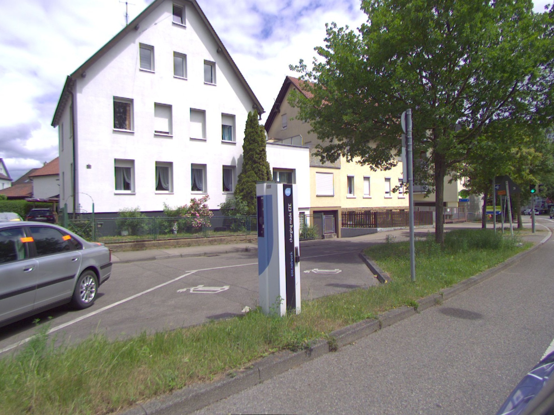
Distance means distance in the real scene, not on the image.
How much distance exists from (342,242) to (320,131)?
761cm

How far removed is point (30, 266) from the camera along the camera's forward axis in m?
4.30

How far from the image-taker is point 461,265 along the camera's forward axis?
25.6 ft

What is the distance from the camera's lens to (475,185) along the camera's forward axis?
73.5ft

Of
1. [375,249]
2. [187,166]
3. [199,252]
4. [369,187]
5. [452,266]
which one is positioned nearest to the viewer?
[452,266]

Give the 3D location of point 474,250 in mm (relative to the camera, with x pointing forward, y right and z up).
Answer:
(10778, 6014, -1268)

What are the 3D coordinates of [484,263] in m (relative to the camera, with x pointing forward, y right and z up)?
(8.52, 4.98, -1.28)

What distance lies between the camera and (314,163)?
23532mm

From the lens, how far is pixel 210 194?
1915 cm

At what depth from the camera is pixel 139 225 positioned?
1548cm

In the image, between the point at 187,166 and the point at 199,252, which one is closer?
the point at 199,252

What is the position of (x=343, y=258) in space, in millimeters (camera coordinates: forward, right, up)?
(11274, 2137, -1584)

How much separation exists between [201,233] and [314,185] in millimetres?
9780

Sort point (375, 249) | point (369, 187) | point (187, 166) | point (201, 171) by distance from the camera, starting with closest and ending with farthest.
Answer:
point (375, 249) < point (187, 166) < point (201, 171) < point (369, 187)

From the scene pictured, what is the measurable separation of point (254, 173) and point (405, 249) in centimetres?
978

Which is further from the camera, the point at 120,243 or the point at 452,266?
the point at 120,243

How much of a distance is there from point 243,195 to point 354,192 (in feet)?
37.4

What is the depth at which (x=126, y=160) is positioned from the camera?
54.9ft

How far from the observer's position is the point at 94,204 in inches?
515

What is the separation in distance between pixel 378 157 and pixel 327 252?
206 inches

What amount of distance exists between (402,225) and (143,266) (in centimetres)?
2004

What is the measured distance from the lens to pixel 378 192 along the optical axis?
28541 millimetres

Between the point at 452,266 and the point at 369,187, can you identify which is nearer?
the point at 452,266
